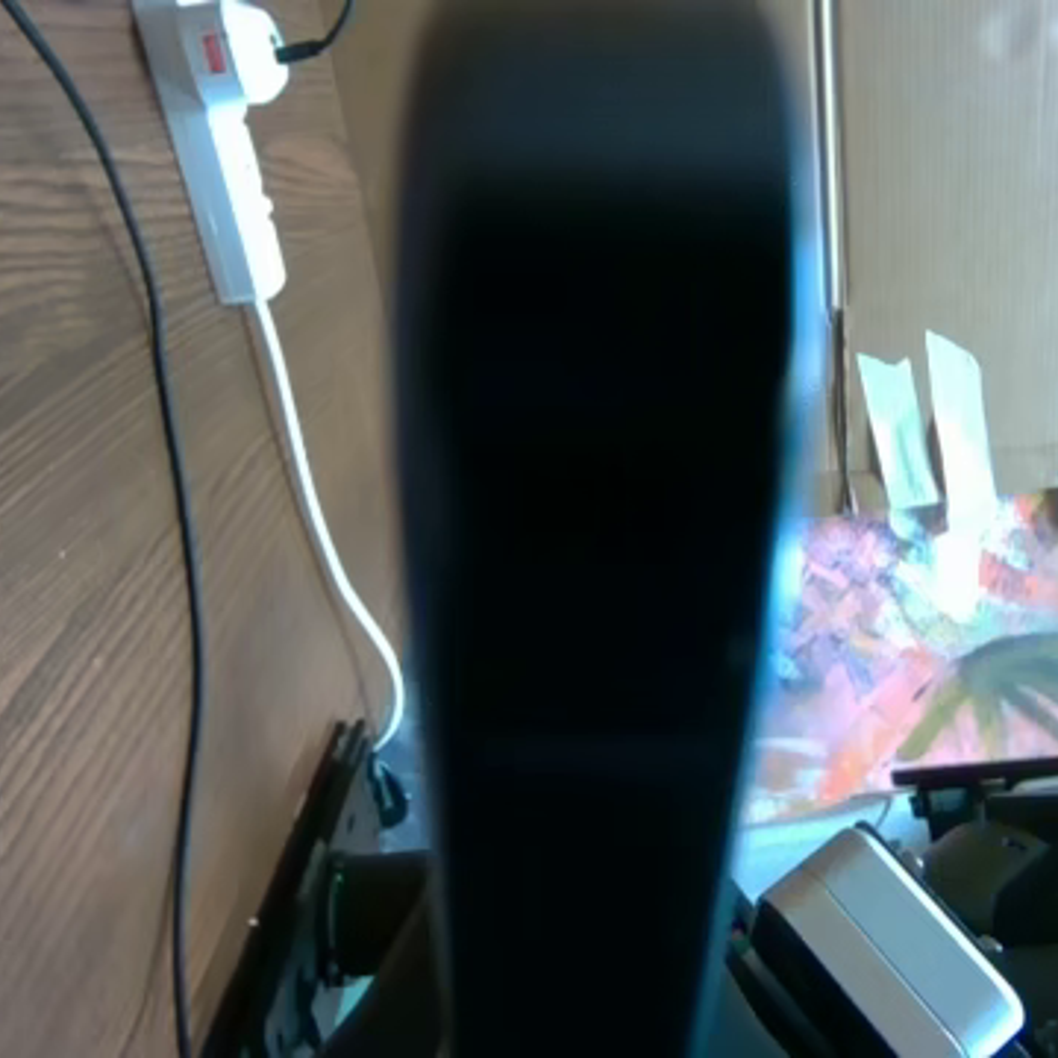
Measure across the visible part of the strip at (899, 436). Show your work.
Actual size ~ 16.3 cm
Endpoints: (884, 363), (915, 507)
Apparent size = sqrt((915 - 884)**2 + (507 - 363)**2) = 147 px
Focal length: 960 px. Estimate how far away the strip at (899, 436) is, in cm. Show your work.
Distance = focal length * actual size / apparent size = 960 * 16.3 / 147 = 106.4 cm
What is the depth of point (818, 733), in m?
1.157
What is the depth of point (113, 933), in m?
0.365
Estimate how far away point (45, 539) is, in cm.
35.7
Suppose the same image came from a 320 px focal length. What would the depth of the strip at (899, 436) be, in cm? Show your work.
Distance = focal length * actual size / apparent size = 320 * 16.3 / 147 = 35.5 cm
